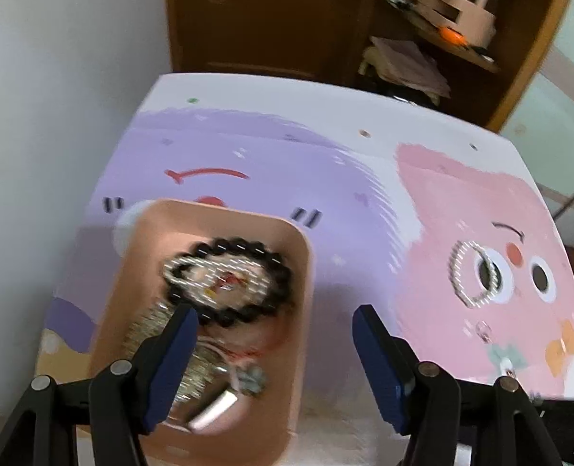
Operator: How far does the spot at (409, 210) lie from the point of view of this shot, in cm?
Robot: 30.1 cm.
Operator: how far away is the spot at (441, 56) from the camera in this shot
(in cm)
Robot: 97.1 cm.
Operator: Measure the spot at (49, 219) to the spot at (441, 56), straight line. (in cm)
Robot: 154.7 cm.
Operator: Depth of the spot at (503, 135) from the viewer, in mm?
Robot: 768 mm.
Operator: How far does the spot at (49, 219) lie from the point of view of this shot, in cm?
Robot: 61.4 cm.
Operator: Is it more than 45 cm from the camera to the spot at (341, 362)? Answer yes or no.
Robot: No.
